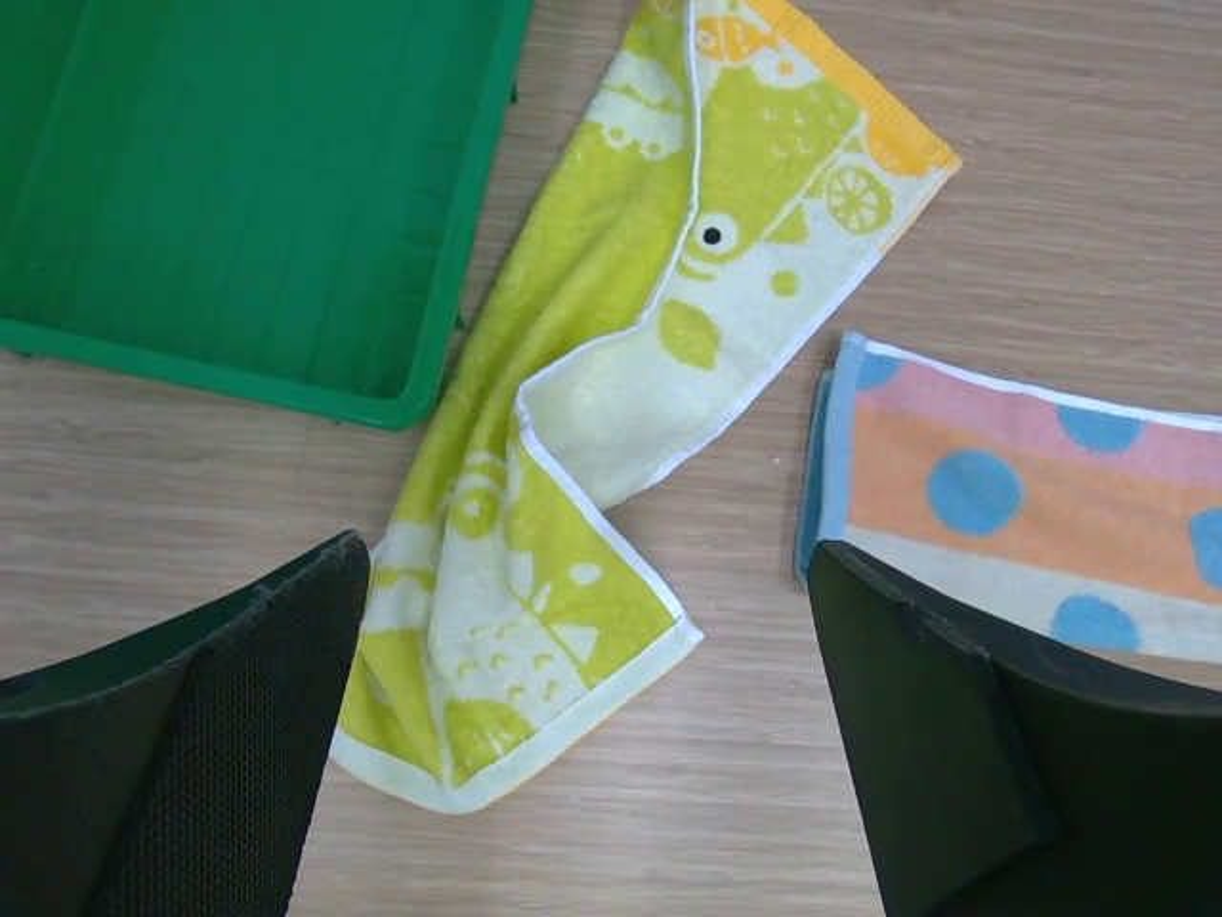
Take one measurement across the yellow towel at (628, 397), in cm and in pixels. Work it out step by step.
Real size ≈ 44.4 cm
Edges: (410, 798), (825, 37)
Size in the image = √((825 - 410)² + (798 - 37)²) = 867 px
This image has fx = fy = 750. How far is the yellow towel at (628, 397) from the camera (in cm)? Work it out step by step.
Distance = focal length × real size / size in the image = 750 × 44.4 / 867 = 38.4 cm
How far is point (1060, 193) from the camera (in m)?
0.409
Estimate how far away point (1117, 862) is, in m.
0.066
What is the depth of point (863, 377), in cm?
38.5
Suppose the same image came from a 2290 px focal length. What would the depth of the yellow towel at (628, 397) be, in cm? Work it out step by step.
Distance = focal length × real size / size in the image = 2290 × 44.4 / 867 = 117.3 cm
